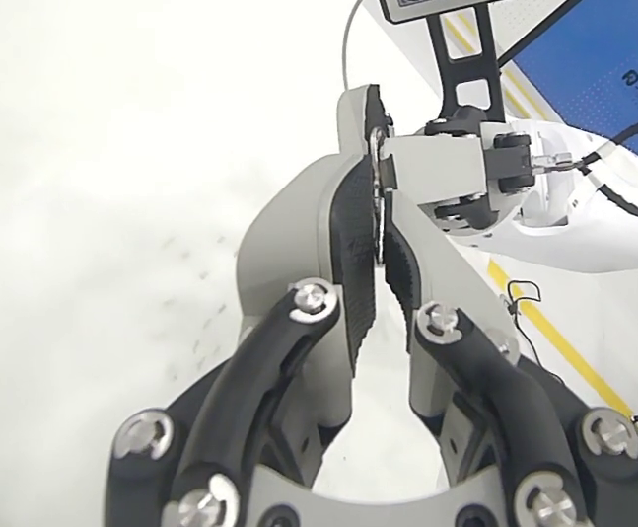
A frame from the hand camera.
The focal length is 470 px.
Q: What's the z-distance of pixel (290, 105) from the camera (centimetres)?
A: 43.9
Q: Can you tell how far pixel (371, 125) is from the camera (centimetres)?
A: 14.9
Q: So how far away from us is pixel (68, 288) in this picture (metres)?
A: 0.269
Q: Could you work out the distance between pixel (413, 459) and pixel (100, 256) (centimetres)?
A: 26.4
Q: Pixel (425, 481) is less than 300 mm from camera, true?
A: no
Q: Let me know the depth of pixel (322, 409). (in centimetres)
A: 10.0
